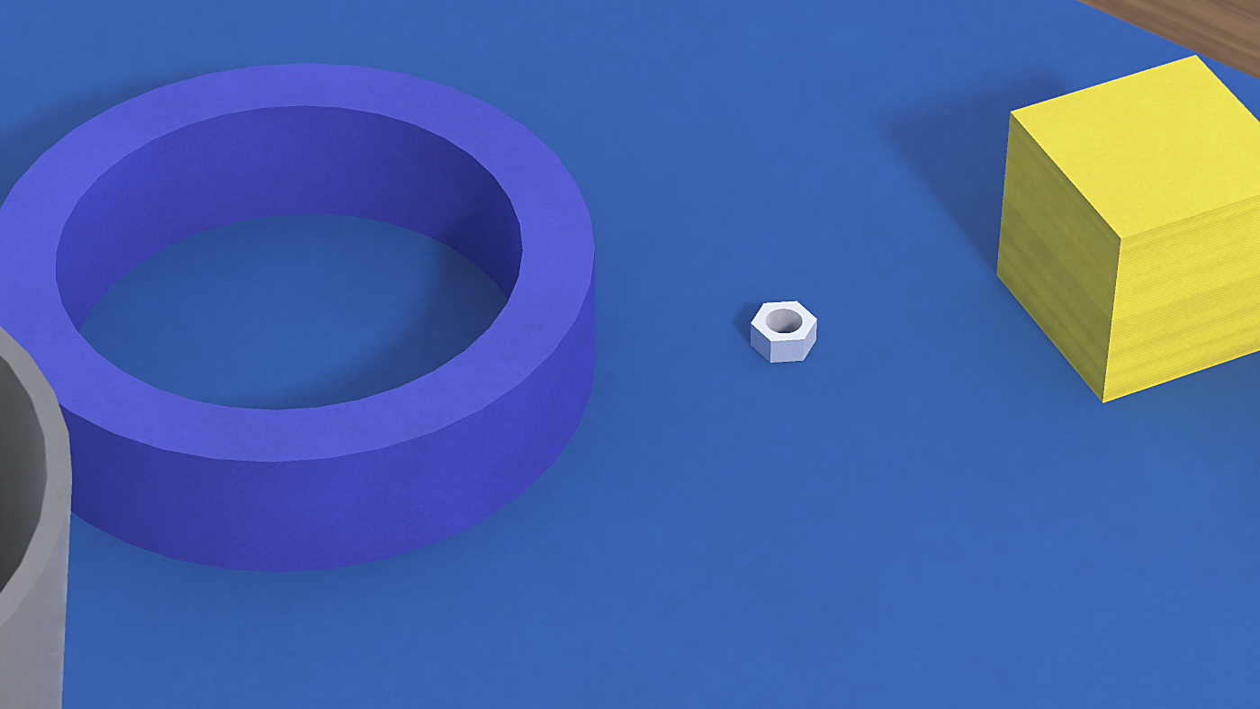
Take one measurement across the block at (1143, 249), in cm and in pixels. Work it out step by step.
Physical size: about 5.0 cm
Endpoints: (1093, 87), (1182, 375)
Size in pixels = sqrt((1182 - 1093)^2 + (375 - 87)^2) = 301 px
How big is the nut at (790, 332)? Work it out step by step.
Physical size: about 1.1 cm
Endpoints: (751, 332), (815, 332)
Size in pixels = 815 - 751 = 64 px
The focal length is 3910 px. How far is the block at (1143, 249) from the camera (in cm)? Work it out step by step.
Distance = focal length * physical size / size in pixels = 3910 * 5.0 / 301 = 65.0 cm
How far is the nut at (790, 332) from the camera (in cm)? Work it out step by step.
Distance = focal length * physical size / size in pixels = 3910 * 1.1 / 64 = 67.2 cm
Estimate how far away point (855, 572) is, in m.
0.617
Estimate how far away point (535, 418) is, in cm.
62.4
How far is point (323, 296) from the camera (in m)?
0.666
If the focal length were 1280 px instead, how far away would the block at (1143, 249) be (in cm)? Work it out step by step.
Distance = focal length * physical size / size in pixels = 1280 * 5.0 / 301 = 21.3 cm
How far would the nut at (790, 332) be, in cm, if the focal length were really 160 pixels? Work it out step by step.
Distance = focal length * physical size / size in pixels = 160 * 1.1 / 64 = 2.8 cm
